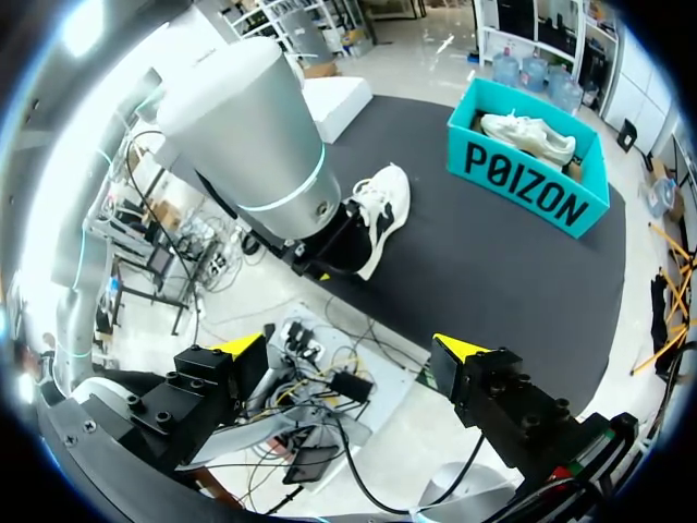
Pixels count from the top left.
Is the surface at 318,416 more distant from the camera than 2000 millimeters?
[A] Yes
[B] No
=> [B] No
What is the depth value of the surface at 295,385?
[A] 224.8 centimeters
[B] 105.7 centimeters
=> [B] 105.7 centimeters
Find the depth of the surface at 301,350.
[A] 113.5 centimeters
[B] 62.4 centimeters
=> [A] 113.5 centimeters
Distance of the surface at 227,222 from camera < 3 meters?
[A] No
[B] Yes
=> [B] Yes
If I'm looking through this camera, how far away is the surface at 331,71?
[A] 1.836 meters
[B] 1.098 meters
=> [A] 1.836 meters
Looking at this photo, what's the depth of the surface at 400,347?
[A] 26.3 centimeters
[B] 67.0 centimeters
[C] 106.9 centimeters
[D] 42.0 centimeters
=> [C] 106.9 centimeters
